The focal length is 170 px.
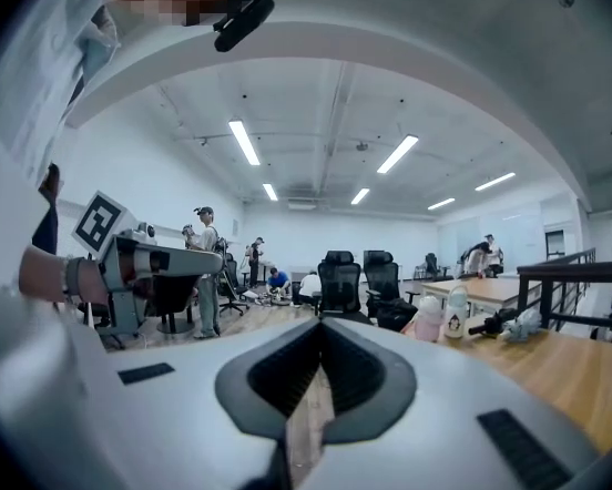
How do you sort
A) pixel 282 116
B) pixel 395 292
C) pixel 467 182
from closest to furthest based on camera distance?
pixel 395 292 < pixel 282 116 < pixel 467 182

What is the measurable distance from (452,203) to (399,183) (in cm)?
237.4

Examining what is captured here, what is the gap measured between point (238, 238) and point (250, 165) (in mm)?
2758

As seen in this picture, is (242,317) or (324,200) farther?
(324,200)

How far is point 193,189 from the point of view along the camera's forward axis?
336.5 centimetres

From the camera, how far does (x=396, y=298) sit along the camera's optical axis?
6.228ft

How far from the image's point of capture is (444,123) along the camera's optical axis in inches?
84.19

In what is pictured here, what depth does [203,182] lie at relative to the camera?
368.5cm

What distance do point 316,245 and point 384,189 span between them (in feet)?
10.72

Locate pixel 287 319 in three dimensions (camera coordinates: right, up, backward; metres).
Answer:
(-0.330, -1.292, -2.778)

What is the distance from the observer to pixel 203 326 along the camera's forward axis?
189.5cm

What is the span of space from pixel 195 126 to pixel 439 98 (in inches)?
177.32

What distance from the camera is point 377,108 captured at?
7.291 ft

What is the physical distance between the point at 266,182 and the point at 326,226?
2.61 m

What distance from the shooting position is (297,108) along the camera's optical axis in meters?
2.30

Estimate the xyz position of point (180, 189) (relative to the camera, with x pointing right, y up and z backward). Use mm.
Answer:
(-2629, 1102, -2952)

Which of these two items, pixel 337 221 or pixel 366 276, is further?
pixel 337 221

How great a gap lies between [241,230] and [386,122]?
5.61m

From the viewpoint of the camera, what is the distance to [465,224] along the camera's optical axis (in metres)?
4.23

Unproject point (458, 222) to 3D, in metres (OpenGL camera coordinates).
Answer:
(5.464, 0.747, -4.531)

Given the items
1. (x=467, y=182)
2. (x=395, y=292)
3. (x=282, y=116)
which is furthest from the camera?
(x=467, y=182)

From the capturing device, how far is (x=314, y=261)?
18.950ft
